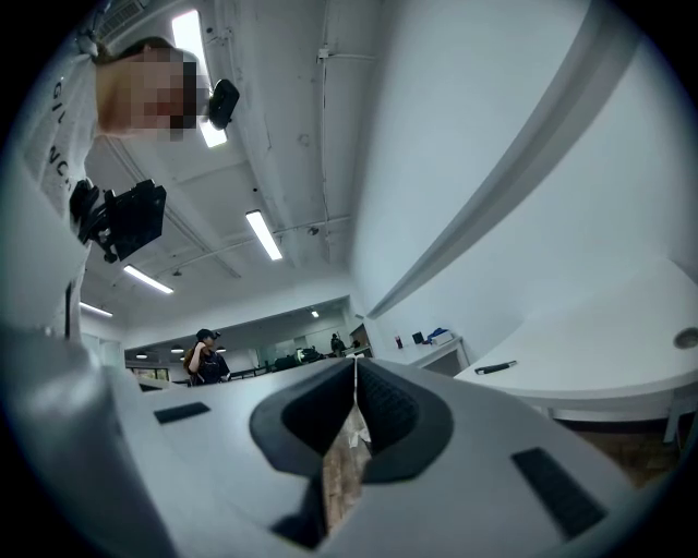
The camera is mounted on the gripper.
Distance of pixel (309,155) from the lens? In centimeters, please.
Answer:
193.3 centimeters.
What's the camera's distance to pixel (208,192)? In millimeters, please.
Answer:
1884 millimeters.
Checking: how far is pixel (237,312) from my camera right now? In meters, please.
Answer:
3.498 meters.
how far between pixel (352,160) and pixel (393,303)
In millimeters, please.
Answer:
2138 millimeters.
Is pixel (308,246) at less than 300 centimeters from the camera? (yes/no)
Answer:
No.
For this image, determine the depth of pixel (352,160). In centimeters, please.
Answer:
197.9 centimeters.
